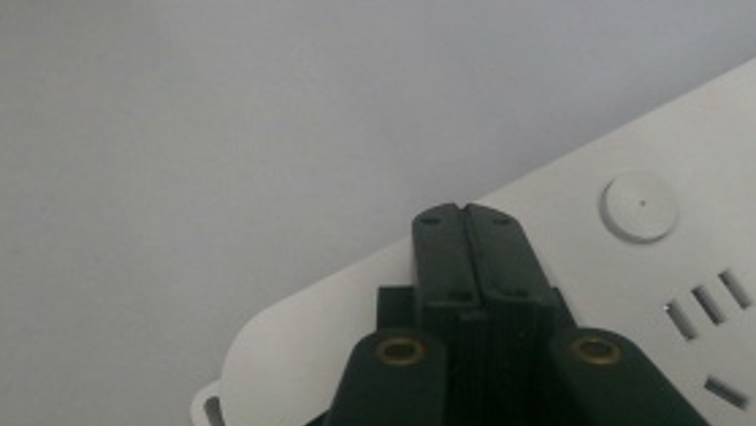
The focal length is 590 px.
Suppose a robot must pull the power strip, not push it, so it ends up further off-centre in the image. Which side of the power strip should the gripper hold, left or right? right
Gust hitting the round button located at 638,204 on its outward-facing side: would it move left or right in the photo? left
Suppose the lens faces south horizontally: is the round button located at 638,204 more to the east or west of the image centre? west
